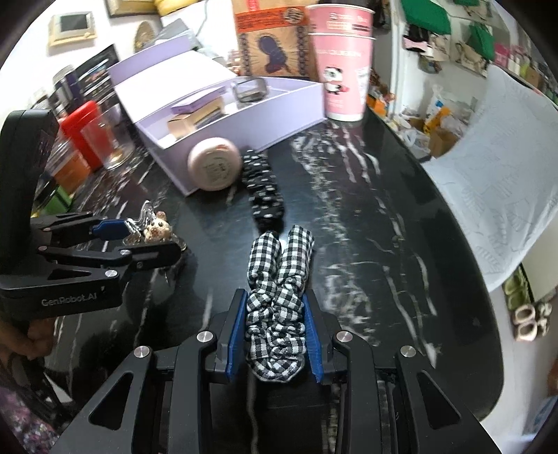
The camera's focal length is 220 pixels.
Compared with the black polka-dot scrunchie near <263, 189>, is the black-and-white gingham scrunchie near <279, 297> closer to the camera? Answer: yes
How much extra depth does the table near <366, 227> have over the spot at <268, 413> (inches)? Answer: Depth difference is 2.5 in.
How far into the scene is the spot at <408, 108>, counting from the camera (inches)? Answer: That's 57.9 in.
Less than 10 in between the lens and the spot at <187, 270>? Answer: yes
